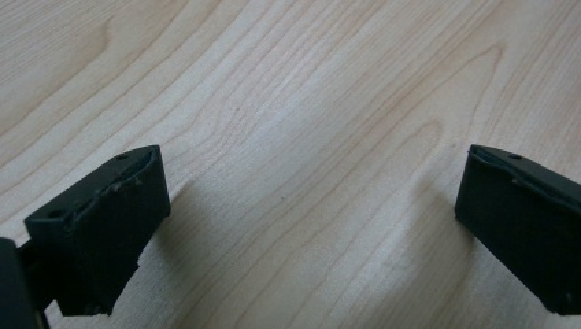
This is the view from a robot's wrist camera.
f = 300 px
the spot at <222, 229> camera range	0.093 m.
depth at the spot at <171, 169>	0.102 m.
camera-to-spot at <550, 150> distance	0.104 m.
